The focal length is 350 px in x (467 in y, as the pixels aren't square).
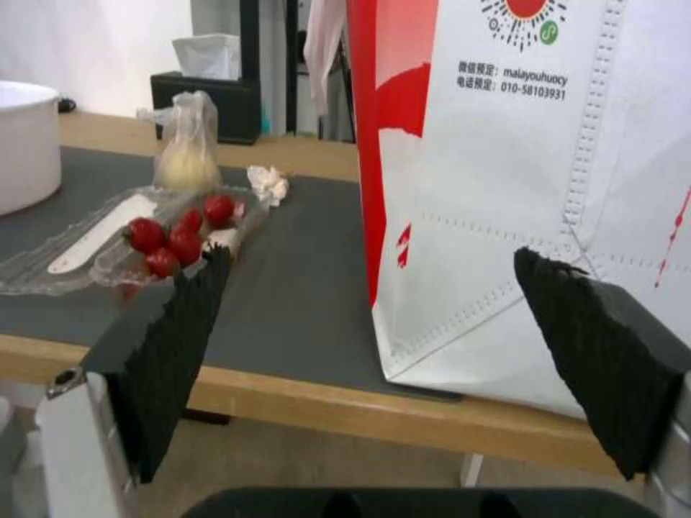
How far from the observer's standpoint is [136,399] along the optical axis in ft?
0.234

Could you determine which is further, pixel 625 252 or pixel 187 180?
pixel 187 180

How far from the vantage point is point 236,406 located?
0.839ft

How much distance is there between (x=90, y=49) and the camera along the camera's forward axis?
2.807ft

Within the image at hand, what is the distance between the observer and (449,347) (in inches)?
9.43

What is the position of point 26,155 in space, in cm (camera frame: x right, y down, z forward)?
(-36.8, -9.2, 40.7)

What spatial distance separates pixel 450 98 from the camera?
20.2 cm

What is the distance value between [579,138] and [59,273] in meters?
0.421

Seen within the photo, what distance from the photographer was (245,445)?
1.145m

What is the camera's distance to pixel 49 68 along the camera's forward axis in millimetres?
881

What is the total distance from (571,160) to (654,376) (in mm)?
149

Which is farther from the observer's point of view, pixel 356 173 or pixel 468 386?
pixel 356 173

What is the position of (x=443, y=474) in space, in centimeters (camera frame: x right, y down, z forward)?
(32.3, 52.3, 114.7)

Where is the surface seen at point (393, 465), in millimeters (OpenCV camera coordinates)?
(159, 502, 1152)

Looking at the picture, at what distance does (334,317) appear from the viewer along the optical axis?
1.041 feet

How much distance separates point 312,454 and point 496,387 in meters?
1.017

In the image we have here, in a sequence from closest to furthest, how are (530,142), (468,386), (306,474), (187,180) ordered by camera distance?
(530,142)
(468,386)
(187,180)
(306,474)

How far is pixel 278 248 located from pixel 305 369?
162 mm

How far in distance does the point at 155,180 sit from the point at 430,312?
418mm

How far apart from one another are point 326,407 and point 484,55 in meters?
0.195

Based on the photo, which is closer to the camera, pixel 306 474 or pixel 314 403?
pixel 314 403

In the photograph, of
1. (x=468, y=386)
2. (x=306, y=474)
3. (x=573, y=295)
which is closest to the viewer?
(x=573, y=295)

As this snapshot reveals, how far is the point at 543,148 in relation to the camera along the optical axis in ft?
0.643
